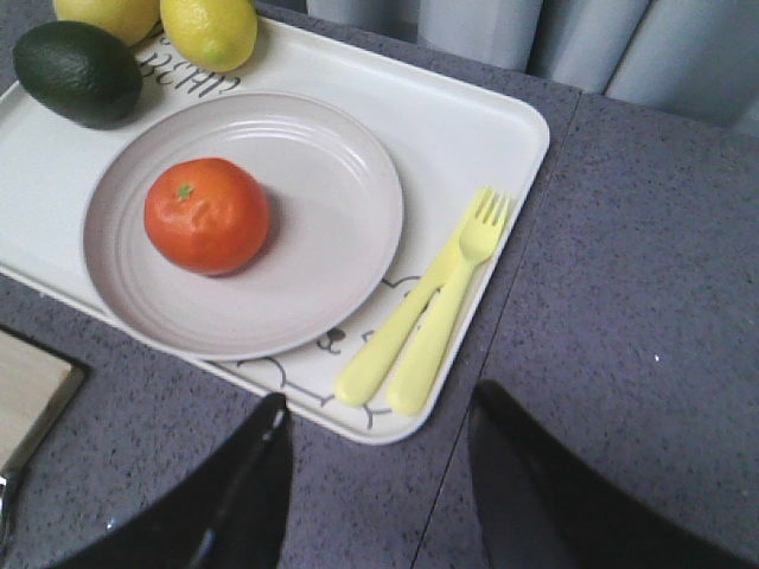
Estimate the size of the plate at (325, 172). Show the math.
True size ≈ 19.6 cm
Edge pixels: (90, 277), (396, 175)
Apparent size = √((396 − 90)² + (277 − 175)²) = 323 px
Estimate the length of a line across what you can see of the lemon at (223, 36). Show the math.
True size ≈ 6.1 cm
Edge pixels: (167, 36), (256, 36)
Apparent size = 256 − 167 = 89 px
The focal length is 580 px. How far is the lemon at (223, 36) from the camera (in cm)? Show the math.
Distance from the camera = focal length × true size / apparent size = 580 × 6.1 / 89 = 39.8 cm
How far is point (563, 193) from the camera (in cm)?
39.6
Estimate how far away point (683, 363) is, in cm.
34.0
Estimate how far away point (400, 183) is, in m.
0.372
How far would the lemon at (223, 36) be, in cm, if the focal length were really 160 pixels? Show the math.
Distance from the camera = focal length × true size / apparent size = 160 × 6.1 / 89 = 11.0 cm
